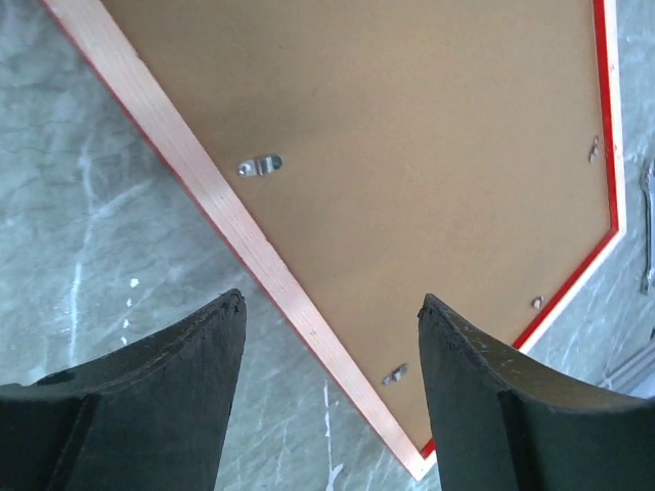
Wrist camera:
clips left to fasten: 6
**Give the depth of the point at (423,224) relative to the camera. In centimetres, please. Number only.**
28.9

**Where along the depth axis is the clips at (260,163), counting from the camera, in centimetres? Number only.**
21.4

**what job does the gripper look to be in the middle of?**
It looks like it's working on the metal clips on the back of a framed board.

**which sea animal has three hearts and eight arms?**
An octopus has three hearts and eight arms.

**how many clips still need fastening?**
There are 6 clips left to fasten.

**What depth does the camera see the point at (635,370) at, in centimetres? Number only.**
66.7

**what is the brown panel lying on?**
a grey, marked-up surface

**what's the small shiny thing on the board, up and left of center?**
a small metal clip

**Tell me the distance from the viewpoint to the point at (38,261). In centimetres, please. Number only.**
18.7

